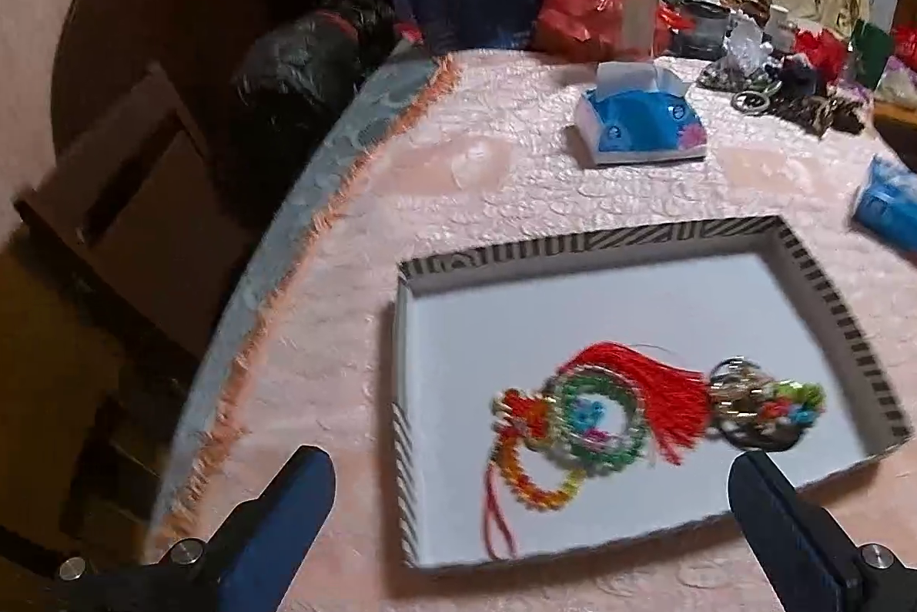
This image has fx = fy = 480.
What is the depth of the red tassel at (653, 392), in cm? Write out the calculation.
Actual size ≈ 9.6 cm
Edge pixels: (594, 344), (703, 432)
Apparent size = √((703 - 594)² + (432 - 344)²) = 140 px
Distance = focal length · actual size / apparent size = 480 · 9.6 / 140 = 32.9 cm
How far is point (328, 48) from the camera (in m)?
0.722
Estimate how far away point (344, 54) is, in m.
0.769
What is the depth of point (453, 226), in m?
0.429
